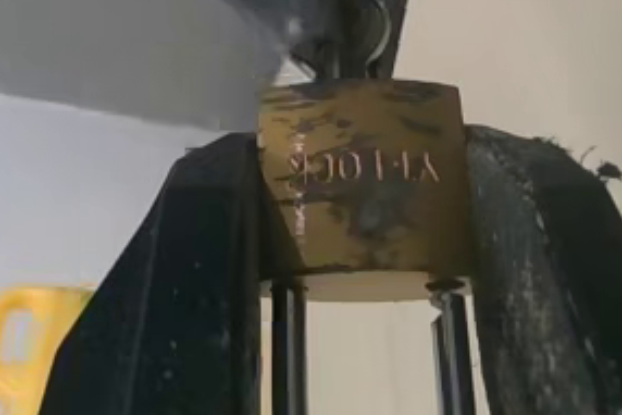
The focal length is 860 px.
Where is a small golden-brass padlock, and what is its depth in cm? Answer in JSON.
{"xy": [364, 166], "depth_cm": 9.1}
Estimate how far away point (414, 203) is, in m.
0.090
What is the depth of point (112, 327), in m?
0.067
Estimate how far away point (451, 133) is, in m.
0.094
